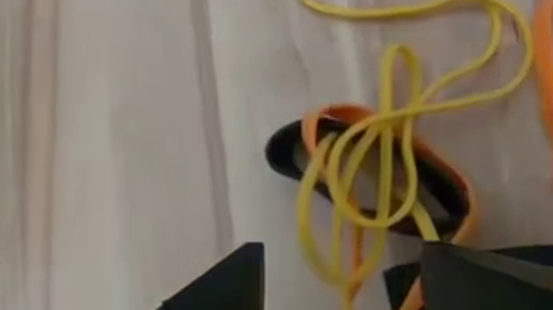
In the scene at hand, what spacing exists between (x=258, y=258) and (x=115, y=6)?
0.134 meters

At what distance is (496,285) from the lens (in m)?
0.076

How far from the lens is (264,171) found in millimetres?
160

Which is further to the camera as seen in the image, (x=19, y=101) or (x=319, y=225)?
(x=19, y=101)

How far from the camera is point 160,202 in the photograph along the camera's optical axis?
0.563 ft

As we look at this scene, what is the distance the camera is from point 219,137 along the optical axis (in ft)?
0.550

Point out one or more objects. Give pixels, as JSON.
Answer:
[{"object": "black band", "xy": [370, 172]}]

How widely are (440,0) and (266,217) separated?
0.274 ft

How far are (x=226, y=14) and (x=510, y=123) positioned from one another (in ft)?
0.322

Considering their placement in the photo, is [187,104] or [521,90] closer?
[521,90]

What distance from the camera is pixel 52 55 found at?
0.654 feet

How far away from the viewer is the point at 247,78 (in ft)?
0.551

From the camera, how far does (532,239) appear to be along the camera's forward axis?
12.9 centimetres

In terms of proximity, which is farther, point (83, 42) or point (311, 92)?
point (83, 42)

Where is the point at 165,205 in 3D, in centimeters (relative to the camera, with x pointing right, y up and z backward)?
(-3.7, -1.7, -17.1)

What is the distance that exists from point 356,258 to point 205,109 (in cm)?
7.2

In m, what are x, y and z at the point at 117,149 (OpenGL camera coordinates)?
(-0.056, 0.002, -0.181)

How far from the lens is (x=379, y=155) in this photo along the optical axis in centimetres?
13.0
